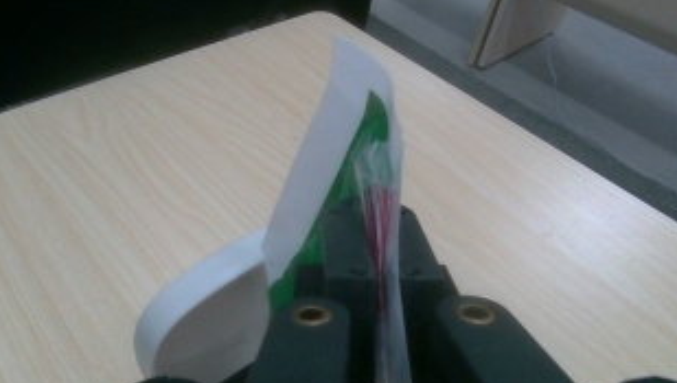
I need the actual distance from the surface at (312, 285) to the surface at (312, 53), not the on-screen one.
Approximately 49.4 centimetres.

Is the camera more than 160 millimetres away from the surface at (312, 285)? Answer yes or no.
No.

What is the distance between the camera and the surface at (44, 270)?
Approximately 31.9 centimetres.

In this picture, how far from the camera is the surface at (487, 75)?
Approximately 178.9 centimetres.

